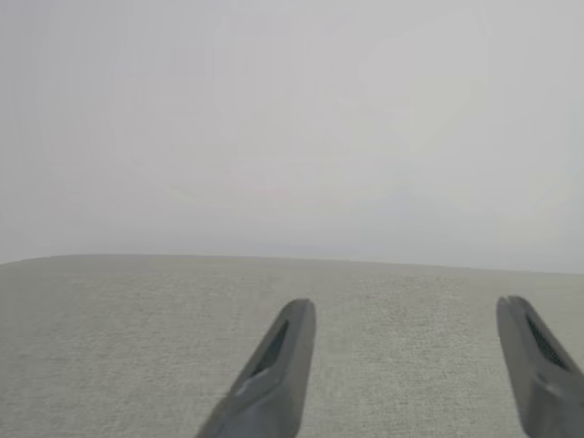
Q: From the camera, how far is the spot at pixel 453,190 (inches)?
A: 20.4in
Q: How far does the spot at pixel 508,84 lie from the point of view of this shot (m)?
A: 0.462m
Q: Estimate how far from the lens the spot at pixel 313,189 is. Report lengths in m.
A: 0.530m
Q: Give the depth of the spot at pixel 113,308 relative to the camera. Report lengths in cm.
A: 36.8cm
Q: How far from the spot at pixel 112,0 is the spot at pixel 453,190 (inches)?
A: 15.1in
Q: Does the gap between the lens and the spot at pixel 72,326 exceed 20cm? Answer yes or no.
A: Yes
